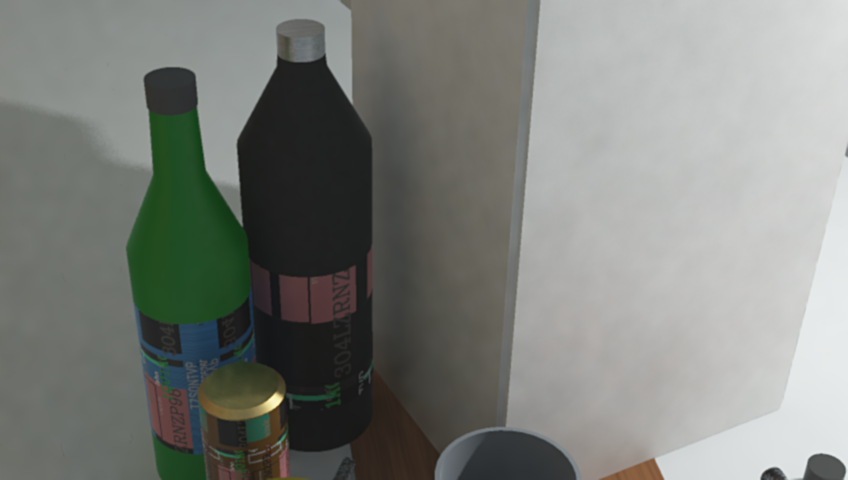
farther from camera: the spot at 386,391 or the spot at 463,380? The spot at 386,391.
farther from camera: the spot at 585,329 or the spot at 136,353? The spot at 136,353.
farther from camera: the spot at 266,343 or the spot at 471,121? The spot at 266,343.
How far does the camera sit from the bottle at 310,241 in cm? 74.6 cm.
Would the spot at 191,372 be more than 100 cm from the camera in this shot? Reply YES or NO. NO.
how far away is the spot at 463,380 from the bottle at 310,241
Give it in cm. 14.0 cm.
